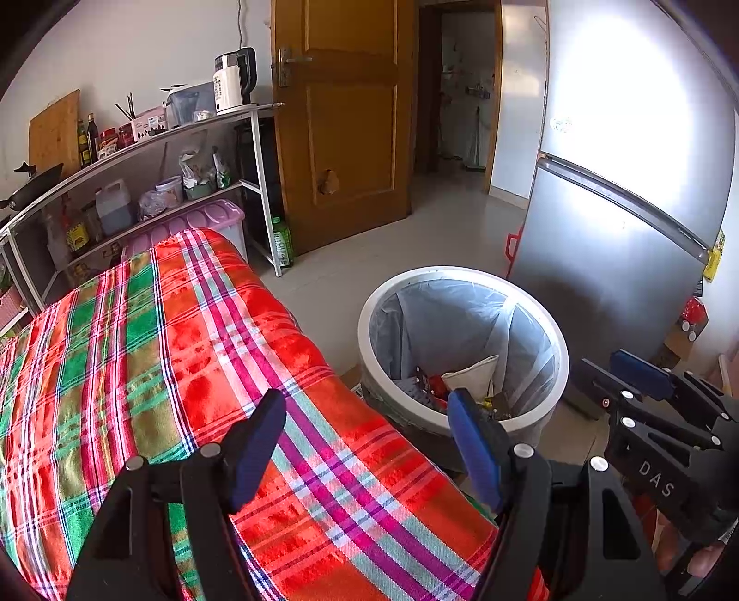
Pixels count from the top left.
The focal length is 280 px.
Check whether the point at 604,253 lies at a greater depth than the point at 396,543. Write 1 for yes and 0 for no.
1
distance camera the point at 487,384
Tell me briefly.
Looking through the camera, the point at 487,384 is about 0.370 m away.
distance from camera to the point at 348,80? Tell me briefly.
The camera is separated from the point at 348,80 by 0.933 m.
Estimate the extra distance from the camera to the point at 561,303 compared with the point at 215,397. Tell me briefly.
The point at 561,303 sits deeper in the scene than the point at 215,397, by 0.427 m.
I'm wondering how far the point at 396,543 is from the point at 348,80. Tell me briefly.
Between the point at 348,80 and the point at 396,543, the distance is 1.430 m.
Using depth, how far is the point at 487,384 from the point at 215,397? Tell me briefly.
The distance of the point at 487,384 from the point at 215,397 is about 0.341 m.
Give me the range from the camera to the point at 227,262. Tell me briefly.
From where the picture was taken, the point at 227,262 is about 0.322 m away.
